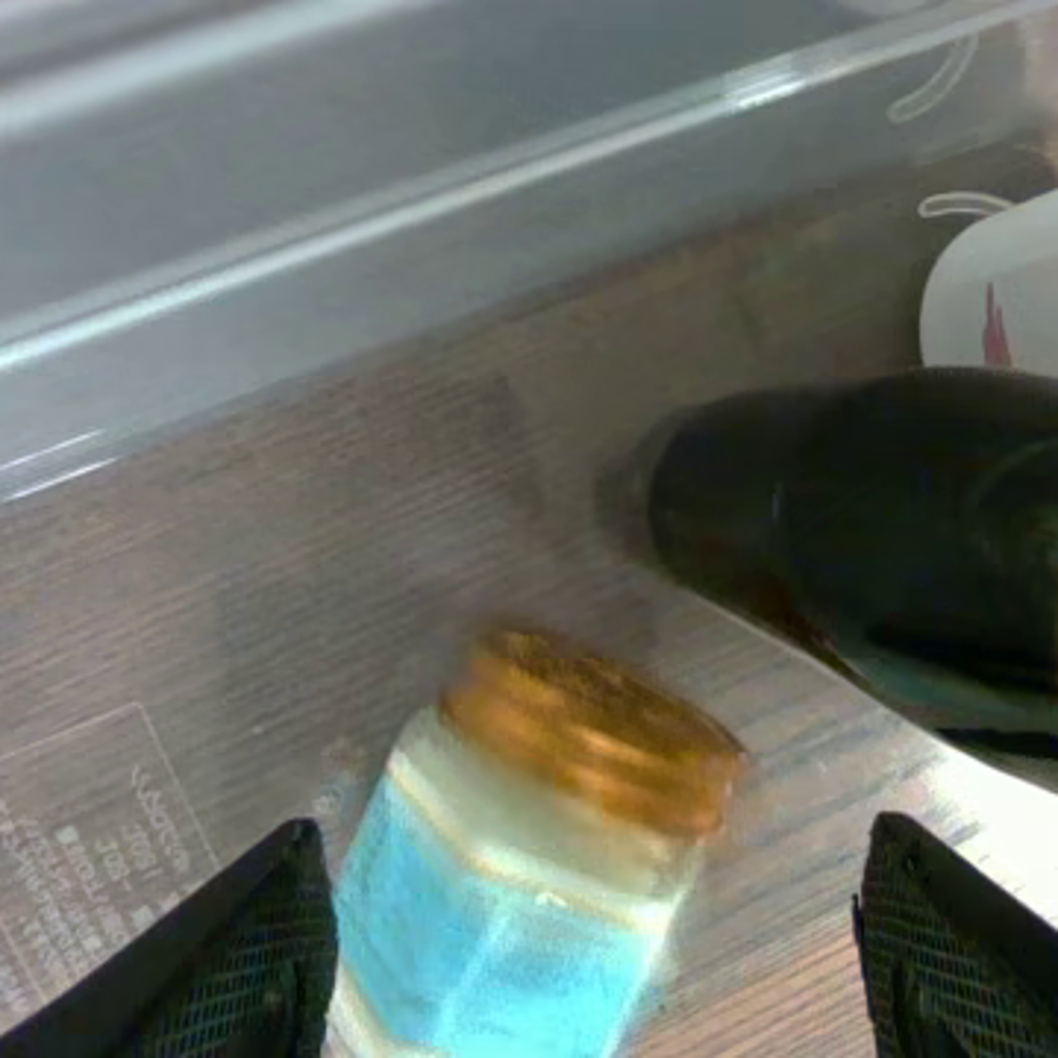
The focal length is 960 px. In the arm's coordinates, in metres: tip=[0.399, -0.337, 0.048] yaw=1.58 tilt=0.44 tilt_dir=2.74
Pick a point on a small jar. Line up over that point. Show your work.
Small jar: pixel (548, 809)
Going straight down, the gripper lands at: (556, 777)
Offset right in the image: about -0.002 m
Offset up in the image: about -0.003 m
Image right, in the arm's axes = (cos(yaw), sin(yaw)) = (cos(1.58), sin(1.58)) = (-0.009, 1.000)
Image up, in the arm's axes = (-sin(yaw), cos(yaw)) = (-1.000, -0.009)
Move = offset right * image right + offset up * image up = -0.002 * (-0.009, 1.000) + (-0.003) * (-1.000, -0.009) = (0.003, -0.002) m
Target = tip + move = (0.399, -0.337) + (0.003, -0.002) = (0.402, -0.339) m
Distance to move = sqrt(0.003^2 + (-0.002)^2) = 0.004 m
Lined up before moving (within 0.02 m)? 0.004 < 0.02, so yes
